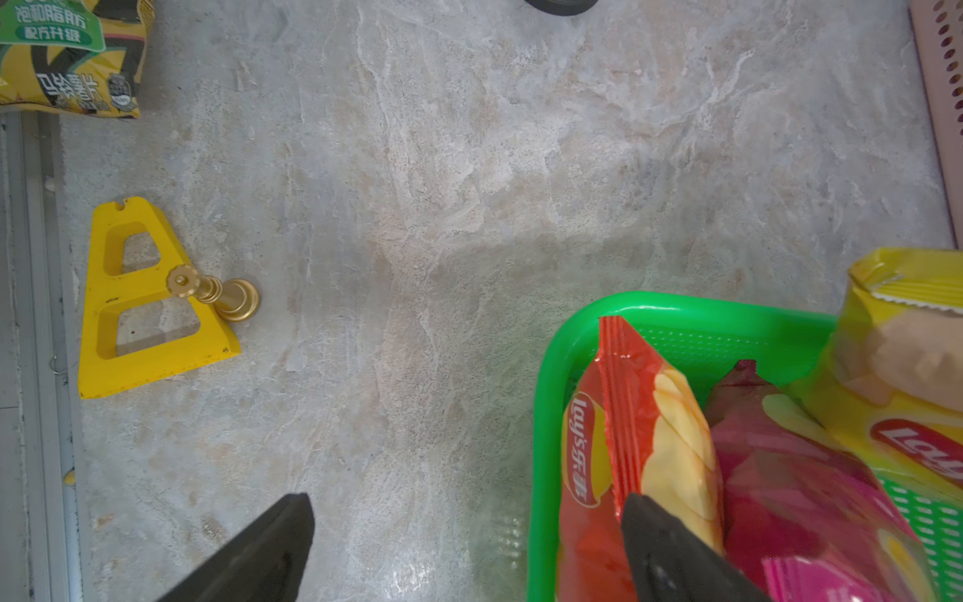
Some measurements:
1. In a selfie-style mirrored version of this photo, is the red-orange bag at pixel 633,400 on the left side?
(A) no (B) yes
(B)
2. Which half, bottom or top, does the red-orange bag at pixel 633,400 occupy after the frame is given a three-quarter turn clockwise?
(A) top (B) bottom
(A)
